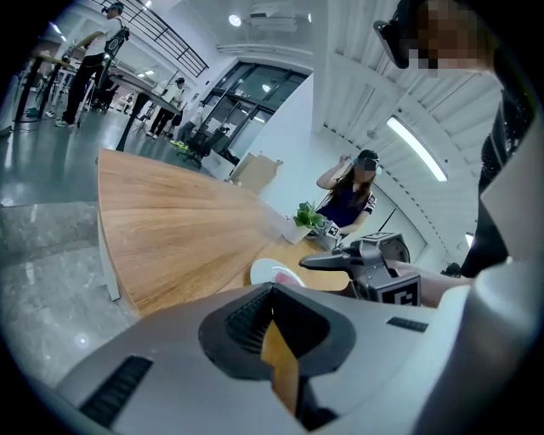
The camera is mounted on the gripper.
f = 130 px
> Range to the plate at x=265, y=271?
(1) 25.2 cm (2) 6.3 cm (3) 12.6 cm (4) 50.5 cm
(1) 25.2 cm
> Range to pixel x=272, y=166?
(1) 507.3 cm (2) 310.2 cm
(2) 310.2 cm
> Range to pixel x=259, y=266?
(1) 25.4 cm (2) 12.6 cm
(1) 25.4 cm
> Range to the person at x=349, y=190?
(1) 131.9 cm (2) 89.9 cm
(2) 89.9 cm
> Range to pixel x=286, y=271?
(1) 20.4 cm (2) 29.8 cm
(2) 29.8 cm
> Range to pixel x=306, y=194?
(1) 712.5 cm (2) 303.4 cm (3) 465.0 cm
(2) 303.4 cm
